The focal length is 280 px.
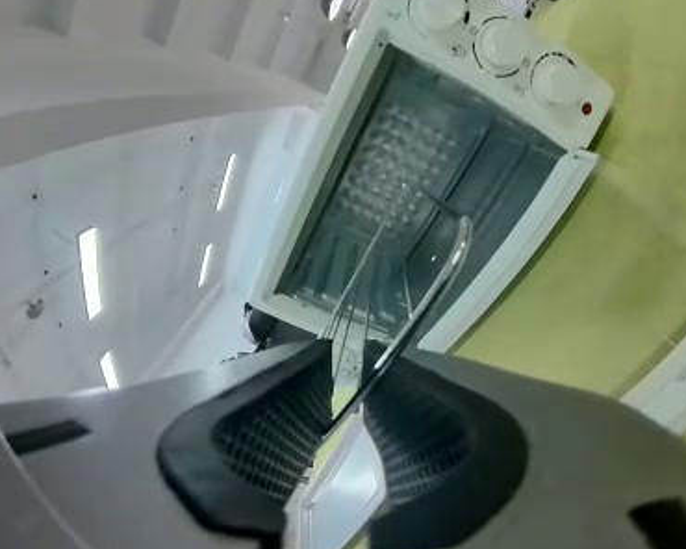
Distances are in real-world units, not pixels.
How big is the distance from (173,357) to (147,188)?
3.469 meters

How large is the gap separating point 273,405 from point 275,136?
5.794 meters

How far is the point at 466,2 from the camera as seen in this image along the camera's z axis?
0.152 metres

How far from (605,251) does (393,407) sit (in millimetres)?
242

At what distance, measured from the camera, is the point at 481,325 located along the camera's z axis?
0.338 meters

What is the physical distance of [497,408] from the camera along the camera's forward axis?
0.065 m

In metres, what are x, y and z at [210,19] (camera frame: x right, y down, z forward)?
(-1.833, -3.271, 2.520)

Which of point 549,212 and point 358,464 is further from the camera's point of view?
point 358,464

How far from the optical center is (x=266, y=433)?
0.081 m

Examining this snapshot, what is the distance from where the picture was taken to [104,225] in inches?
122.33

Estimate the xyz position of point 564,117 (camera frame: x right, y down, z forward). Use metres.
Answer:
(0.216, -0.138, 0.197)

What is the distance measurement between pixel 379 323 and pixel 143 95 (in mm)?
1760

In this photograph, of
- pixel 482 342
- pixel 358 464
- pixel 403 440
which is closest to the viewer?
pixel 403 440

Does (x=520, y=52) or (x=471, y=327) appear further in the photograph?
(x=471, y=327)

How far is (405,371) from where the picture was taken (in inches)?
3.61

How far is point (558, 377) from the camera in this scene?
208 millimetres

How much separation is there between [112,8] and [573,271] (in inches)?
140.66

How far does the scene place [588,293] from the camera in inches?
8.04

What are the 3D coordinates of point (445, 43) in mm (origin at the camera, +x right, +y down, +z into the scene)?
(90, -191, 177)

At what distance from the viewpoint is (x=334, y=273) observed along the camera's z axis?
18.08 inches

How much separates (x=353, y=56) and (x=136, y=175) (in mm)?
4344

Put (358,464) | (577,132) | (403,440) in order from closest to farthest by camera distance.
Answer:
(403,440), (577,132), (358,464)
